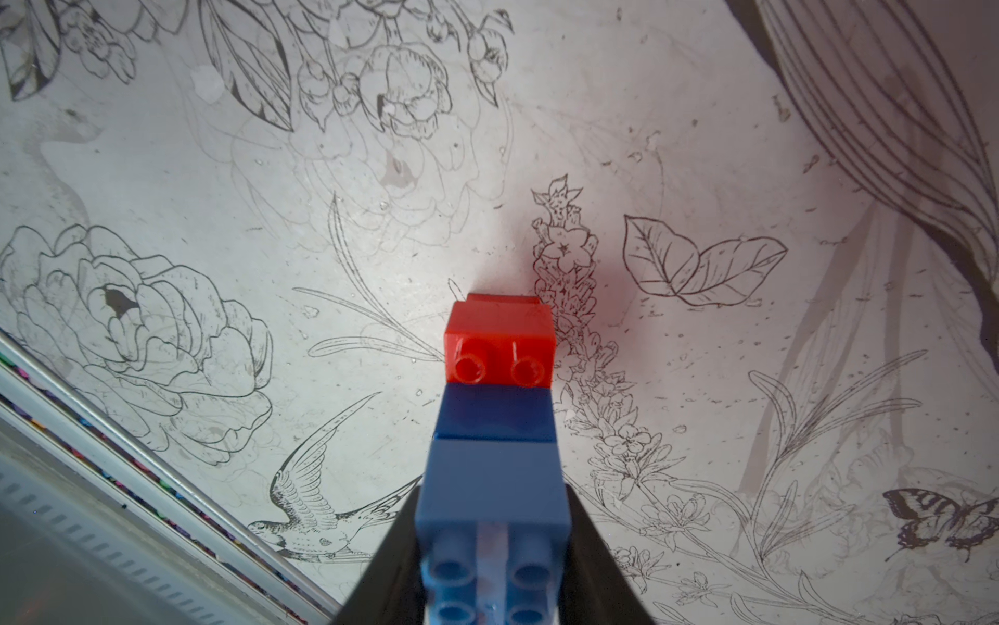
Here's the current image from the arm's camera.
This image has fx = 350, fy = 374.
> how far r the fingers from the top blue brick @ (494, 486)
Something like 2.2 cm.
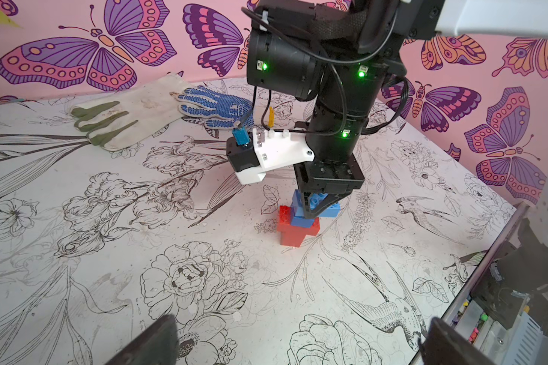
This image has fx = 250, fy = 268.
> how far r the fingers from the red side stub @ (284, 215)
Something like 28.7 cm.
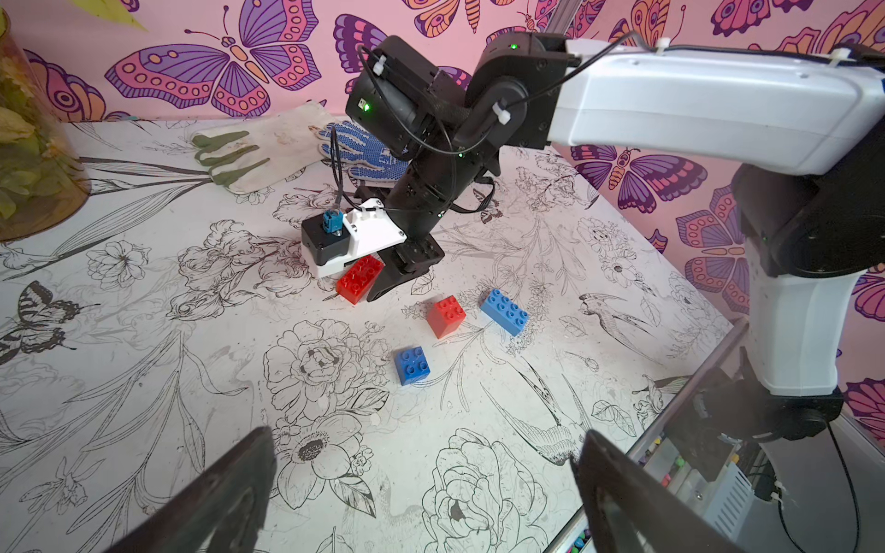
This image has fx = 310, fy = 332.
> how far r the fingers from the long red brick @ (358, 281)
Something like 32.0 cm.
